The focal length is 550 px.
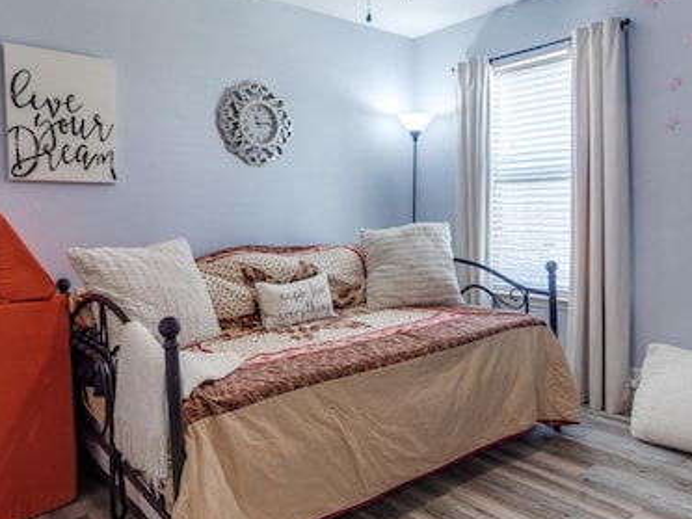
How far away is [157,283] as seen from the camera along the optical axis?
2310 millimetres

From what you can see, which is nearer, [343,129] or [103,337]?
[103,337]

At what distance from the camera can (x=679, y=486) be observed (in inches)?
87.1

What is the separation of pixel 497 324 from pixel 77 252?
1804mm

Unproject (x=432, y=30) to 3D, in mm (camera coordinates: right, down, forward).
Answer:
(620, -1636, 3753)

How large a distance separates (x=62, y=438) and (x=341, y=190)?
6.83 feet

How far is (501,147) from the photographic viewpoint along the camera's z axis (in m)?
3.45

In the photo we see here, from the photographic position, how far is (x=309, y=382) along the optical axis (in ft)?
6.23

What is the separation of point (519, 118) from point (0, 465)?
10.0 ft

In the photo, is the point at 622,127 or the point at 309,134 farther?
the point at 309,134

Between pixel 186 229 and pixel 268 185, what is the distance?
1.84 ft

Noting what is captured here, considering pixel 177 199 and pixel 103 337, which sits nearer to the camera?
pixel 103 337

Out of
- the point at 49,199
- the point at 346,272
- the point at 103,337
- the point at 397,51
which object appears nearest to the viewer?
the point at 103,337

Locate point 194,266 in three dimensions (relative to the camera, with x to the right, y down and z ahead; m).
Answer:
(-0.67, 0.02, 2.52)

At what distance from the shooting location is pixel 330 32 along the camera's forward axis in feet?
11.4

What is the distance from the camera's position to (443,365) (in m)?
2.30

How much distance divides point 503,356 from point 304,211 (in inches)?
61.2

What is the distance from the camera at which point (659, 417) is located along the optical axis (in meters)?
2.51

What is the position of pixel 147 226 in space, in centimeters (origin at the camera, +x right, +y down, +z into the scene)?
(-100, -18, 289)

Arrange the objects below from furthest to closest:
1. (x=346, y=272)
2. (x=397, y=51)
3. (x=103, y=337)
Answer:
1. (x=397, y=51)
2. (x=346, y=272)
3. (x=103, y=337)

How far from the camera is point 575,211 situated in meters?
2.95

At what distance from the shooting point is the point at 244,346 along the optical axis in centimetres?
229

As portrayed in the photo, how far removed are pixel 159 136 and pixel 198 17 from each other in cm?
69
